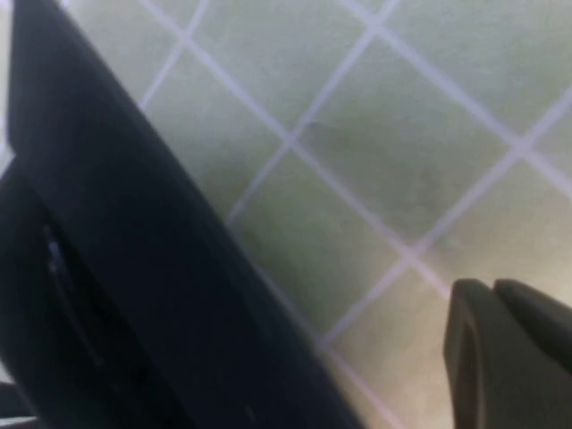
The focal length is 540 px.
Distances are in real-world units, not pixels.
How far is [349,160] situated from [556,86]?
55 millimetres

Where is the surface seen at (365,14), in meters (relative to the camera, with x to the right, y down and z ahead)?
(0.022, -0.057, 0.147)

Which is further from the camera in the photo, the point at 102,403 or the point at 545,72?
the point at 102,403

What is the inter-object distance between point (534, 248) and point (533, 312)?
4.4cm

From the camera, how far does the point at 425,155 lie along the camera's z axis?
0.15 m

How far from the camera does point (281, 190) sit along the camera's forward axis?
168mm

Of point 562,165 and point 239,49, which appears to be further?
point 239,49

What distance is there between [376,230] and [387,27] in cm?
5.5

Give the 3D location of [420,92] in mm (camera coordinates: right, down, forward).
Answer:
(36, -35, 144)

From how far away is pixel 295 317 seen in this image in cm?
17.2

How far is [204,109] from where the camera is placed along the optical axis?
0.17 meters

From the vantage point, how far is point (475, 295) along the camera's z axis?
0.11 metres

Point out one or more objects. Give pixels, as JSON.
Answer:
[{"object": "lid", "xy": [108, 269]}]

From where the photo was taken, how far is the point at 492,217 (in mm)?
141

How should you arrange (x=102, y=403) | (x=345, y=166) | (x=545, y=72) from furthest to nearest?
1. (x=102, y=403)
2. (x=345, y=166)
3. (x=545, y=72)

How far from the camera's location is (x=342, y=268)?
0.532 feet

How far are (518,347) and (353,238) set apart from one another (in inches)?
3.01

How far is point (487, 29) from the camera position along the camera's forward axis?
5.30 inches
